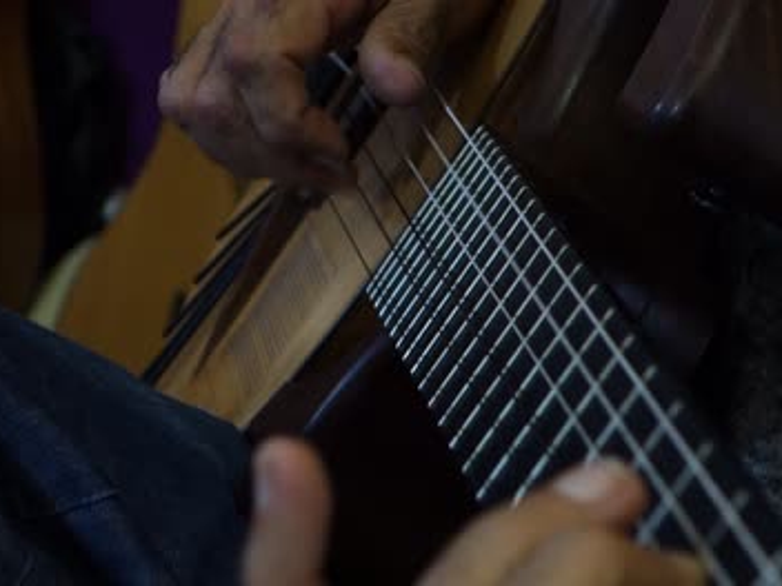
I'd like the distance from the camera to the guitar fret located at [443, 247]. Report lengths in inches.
25.0 in
